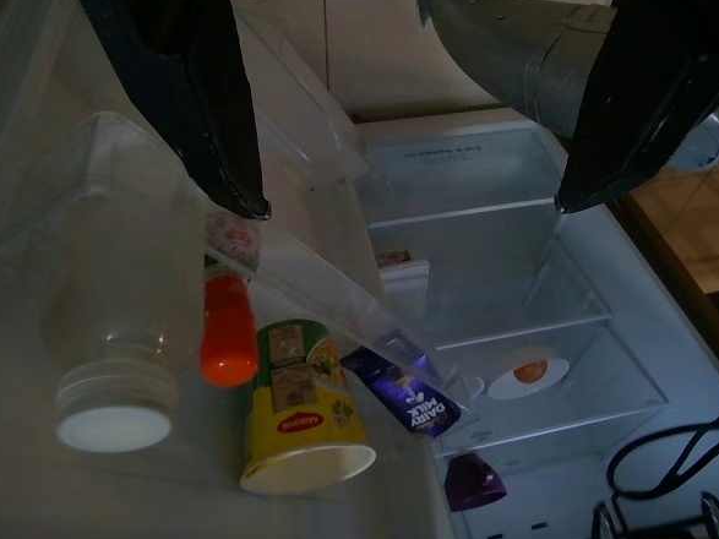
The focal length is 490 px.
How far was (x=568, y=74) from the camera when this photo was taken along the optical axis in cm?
36.6

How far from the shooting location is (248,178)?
0.099m

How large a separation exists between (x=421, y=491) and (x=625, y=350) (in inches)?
18.88

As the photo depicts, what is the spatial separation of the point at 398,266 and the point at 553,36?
47.3cm

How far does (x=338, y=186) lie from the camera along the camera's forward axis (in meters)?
0.695

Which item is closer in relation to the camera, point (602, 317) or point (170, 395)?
point (170, 395)

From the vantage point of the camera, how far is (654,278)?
69.6 centimetres

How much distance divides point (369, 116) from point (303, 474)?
70.9cm

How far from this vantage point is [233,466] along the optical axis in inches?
13.05

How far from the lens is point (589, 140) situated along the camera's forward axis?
97 millimetres

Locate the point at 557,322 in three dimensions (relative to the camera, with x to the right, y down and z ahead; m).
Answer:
(0.322, 0.087, 0.782)

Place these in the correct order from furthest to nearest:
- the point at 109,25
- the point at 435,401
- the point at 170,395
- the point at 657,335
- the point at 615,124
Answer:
the point at 657,335, the point at 435,401, the point at 170,395, the point at 615,124, the point at 109,25

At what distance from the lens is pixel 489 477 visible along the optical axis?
0.653 m

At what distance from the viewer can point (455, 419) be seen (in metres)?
0.476

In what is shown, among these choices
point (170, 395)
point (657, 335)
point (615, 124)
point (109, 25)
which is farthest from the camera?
point (657, 335)

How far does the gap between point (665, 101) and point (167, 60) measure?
0.242 ft

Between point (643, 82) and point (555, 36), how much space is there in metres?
0.358

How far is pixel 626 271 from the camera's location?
0.745 metres

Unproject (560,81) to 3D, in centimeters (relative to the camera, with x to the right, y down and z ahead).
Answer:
(15.6, -14.6, 37.5)

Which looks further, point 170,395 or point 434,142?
point 434,142

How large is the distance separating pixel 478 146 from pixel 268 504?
750 mm

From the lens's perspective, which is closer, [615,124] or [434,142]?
[615,124]

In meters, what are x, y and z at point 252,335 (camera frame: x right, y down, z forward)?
(-0.061, 0.037, 0.275)
